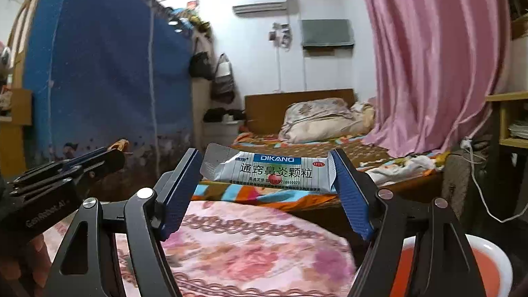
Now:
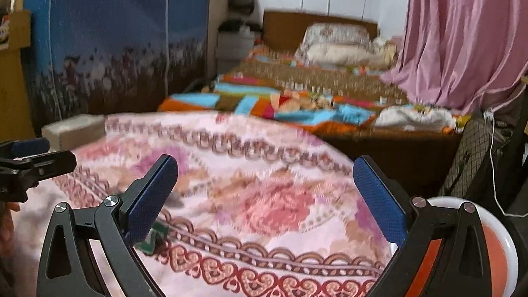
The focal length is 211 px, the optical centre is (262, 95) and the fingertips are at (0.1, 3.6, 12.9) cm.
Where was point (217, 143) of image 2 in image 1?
[205, 223]
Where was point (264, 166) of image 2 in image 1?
[241, 237]
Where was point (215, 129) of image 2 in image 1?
[202, 214]
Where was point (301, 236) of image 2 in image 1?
[267, 280]
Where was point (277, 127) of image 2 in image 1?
[254, 208]
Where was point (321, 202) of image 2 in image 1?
[284, 258]
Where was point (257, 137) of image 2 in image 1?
[236, 217]
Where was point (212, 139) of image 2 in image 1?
[200, 221]
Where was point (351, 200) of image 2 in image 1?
[309, 254]
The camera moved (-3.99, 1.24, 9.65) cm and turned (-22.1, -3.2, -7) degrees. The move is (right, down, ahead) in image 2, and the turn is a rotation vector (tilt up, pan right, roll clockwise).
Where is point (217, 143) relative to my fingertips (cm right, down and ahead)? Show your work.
In image 1: (205, 223)
Lens distortion: too large to triangulate
Depth ≈ 29.5 cm
Right of the camera ≈ -6.5 cm
Down from the camera ≈ 6.9 cm
From the fingertips = (right, down, depth) - fingertips = (-6.5, 6.9, 29.5) - (0.1, 3.6, 12.9) = (-6.6, 3.3, 16.6) cm
Is that point where the fingertips would close? no
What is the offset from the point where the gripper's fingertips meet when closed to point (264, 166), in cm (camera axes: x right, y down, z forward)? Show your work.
In image 1: (241, 237)
Lens distortion: too large to triangulate
Depth ≈ 25.8 cm
Right of the camera ≈ 0.2 cm
Down from the camera ≈ 8.9 cm
From the fingertips = (right, down, depth) - fingertips = (0.2, 8.9, 25.8) - (0.1, 3.6, 12.9) = (0.1, 5.3, 12.9) cm
Is that point where the fingertips would close? no
